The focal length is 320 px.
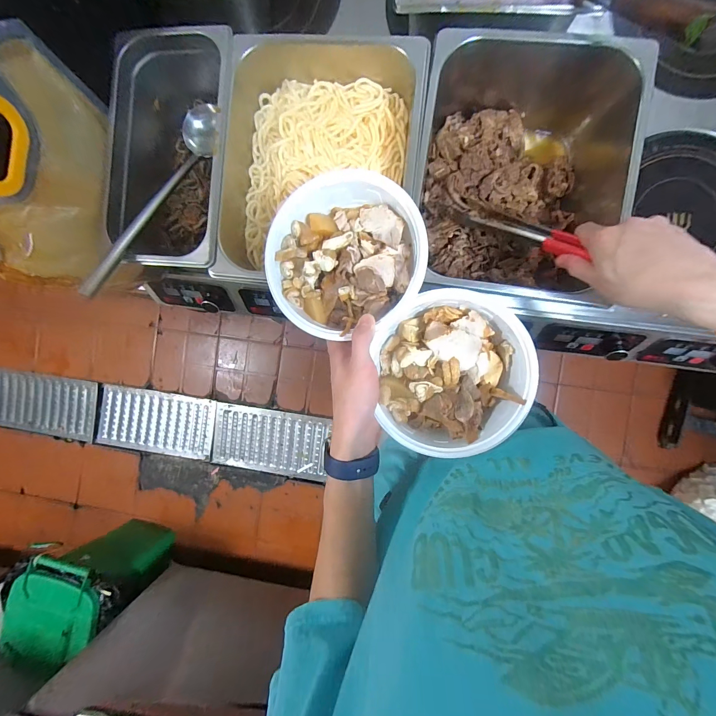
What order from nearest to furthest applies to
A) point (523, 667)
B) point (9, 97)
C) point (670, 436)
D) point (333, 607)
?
point (523, 667), point (333, 607), point (9, 97), point (670, 436)

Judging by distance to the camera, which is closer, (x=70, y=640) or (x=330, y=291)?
(x=330, y=291)

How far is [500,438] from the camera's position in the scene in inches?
12.79

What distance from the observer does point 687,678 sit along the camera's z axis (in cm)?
14.8

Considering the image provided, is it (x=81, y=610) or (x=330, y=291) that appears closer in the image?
(x=330, y=291)

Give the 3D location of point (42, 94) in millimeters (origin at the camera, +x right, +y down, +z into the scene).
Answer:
(-378, -316, 387)

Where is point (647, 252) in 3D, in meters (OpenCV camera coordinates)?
(0.257, -0.094, 0.287)

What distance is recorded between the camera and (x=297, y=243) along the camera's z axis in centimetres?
36.5

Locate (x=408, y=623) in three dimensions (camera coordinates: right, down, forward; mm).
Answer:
(34, 177, 216)

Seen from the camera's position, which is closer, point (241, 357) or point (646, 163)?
point (646, 163)

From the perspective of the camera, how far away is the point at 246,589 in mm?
1686

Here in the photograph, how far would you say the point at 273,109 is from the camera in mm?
482

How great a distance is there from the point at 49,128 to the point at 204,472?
153.9 cm

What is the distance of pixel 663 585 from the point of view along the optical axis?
182 mm

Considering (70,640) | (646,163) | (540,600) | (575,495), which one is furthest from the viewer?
(70,640)

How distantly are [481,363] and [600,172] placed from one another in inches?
15.35

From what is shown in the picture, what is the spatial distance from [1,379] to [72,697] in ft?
5.332

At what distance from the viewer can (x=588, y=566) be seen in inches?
8.40

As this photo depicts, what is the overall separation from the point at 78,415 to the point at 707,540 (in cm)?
229.7

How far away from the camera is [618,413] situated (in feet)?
4.372

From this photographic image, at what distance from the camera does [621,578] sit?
0.648 ft

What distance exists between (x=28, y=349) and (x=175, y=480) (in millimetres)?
1112

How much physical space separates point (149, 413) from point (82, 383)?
0.427 m
